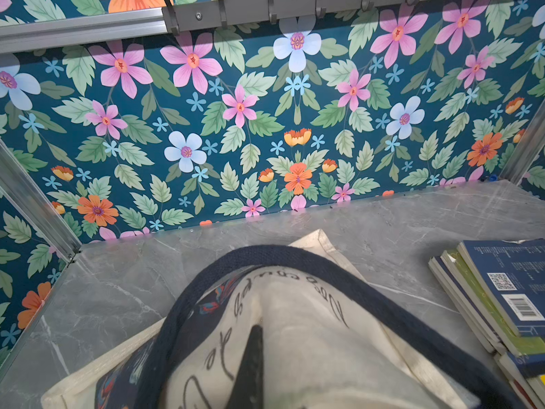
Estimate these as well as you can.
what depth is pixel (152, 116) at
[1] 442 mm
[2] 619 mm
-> 1
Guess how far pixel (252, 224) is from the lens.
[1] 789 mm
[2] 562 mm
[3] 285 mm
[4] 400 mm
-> 2
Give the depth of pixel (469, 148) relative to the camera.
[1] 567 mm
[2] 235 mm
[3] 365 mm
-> 1
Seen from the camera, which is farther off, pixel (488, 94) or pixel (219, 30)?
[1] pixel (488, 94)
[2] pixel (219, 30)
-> 1
